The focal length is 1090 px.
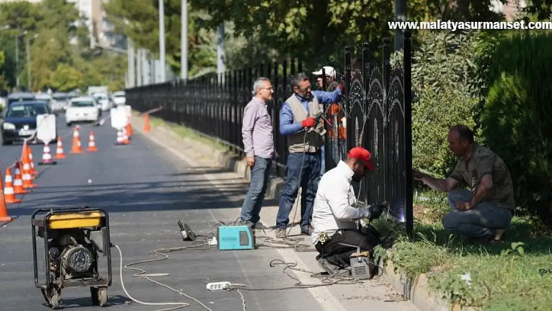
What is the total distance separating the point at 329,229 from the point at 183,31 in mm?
38386

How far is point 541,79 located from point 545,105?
280 mm

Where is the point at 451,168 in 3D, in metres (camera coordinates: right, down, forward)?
(2.38, 0.18, 14.82)

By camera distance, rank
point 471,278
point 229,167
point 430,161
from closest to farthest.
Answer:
point 471,278
point 430,161
point 229,167

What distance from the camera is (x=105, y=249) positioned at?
9070mm

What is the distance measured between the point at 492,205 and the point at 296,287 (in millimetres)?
2166

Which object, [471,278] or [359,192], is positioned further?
[359,192]

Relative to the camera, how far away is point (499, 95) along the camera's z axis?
1183cm

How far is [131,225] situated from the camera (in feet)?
49.8

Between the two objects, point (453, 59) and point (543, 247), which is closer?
point (543, 247)

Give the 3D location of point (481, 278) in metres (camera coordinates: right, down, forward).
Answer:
(1.50, 0.90, 7.97)

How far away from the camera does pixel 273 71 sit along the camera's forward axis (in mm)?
22281

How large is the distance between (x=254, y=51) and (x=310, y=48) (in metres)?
11.7

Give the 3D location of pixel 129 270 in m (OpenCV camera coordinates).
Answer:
(-1.49, 1.17, 11.09)

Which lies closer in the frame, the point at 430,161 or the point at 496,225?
the point at 496,225

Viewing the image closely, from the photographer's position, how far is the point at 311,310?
29.0 feet

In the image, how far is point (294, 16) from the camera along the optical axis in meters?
26.6

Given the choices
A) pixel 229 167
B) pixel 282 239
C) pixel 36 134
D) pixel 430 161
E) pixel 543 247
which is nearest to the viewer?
pixel 543 247

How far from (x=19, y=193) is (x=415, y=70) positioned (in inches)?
322

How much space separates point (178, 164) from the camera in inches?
1111

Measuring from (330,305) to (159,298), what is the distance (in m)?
1.53

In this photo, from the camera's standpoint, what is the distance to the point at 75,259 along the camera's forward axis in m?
8.91

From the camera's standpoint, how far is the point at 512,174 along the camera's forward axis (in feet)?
38.3
